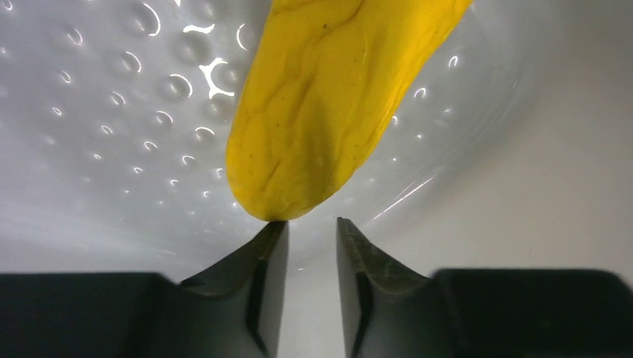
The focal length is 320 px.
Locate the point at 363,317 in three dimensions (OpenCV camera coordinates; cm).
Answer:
(1.0, 2.8, 6.6)

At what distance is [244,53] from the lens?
0.119 m

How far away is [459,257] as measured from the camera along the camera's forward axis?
15.9 centimetres

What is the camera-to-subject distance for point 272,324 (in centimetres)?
9.8

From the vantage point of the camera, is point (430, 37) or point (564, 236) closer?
point (430, 37)

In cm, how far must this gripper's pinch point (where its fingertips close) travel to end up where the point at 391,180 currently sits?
5.6

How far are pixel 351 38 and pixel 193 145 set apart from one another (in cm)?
9.4

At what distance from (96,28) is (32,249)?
0.452 ft

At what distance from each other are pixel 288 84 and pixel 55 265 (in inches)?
7.14

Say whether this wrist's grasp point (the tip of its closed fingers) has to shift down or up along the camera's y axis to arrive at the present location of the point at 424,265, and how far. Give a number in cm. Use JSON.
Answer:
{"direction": "down", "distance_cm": 2.8}

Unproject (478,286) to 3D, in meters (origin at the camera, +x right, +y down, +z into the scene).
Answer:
(0.017, 0.011, 0.033)

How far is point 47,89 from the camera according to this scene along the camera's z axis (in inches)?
4.80

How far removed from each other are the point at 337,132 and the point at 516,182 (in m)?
0.098

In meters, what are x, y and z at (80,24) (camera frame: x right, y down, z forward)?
(-0.079, -0.052, 0.107)

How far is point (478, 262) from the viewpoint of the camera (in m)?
0.151

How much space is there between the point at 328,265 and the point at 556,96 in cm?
16.1

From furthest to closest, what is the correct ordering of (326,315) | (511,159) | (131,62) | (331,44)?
(326,315) > (511,159) > (131,62) > (331,44)

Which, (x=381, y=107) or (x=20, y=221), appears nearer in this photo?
(x=381, y=107)

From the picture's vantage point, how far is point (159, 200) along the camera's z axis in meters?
0.172

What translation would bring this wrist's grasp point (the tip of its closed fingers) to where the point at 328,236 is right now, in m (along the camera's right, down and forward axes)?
(0.011, 0.019, 0.060)

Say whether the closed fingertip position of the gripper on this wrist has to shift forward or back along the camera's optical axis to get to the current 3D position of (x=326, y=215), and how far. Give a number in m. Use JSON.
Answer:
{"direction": "forward", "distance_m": 0.045}

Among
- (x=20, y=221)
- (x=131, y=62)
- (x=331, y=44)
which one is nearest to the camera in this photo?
(x=331, y=44)

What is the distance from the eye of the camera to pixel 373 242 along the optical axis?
20.1 centimetres

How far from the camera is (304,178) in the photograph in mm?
104

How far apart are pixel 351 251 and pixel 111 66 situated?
0.109 m

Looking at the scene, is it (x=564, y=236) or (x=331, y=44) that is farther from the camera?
(x=564, y=236)

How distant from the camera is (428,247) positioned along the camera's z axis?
175mm
